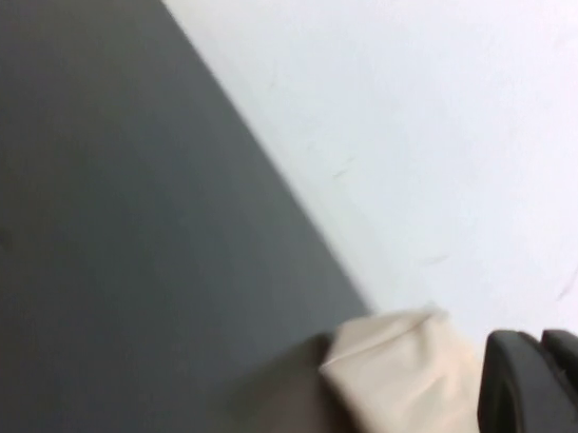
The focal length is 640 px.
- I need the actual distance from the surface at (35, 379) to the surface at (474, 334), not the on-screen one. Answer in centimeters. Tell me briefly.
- Taking depth into account, the surface at (35, 379) and the surface at (474, 334) are 50.7 centimeters apart.
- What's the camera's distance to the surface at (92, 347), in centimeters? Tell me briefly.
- The camera sees the surface at (92, 347) at a depth of 25.9 centimeters.
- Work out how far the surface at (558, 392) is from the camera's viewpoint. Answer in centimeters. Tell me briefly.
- The depth of the surface at (558, 392) is 8.8 centimeters.
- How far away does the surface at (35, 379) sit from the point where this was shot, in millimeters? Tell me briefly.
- From the viewpoint of this photo, the surface at (35, 379) is 225 millimeters away.
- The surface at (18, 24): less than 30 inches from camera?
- yep
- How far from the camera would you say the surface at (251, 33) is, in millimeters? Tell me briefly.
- The z-distance from the camera to the surface at (251, 33) is 540 millimeters.
